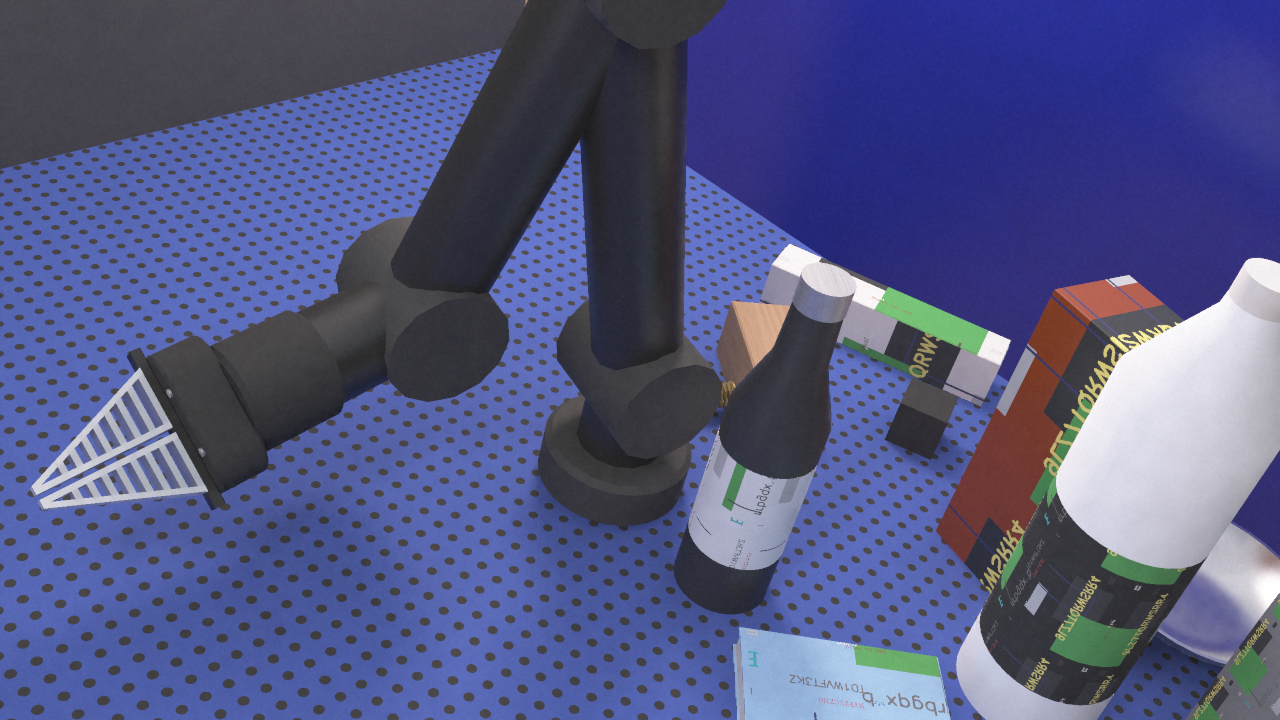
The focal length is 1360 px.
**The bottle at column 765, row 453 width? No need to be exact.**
6 cm.

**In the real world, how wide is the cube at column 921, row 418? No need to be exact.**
4 cm.

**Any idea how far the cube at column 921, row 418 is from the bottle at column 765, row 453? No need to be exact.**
26 cm.

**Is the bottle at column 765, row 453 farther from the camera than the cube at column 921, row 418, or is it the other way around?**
The cube.

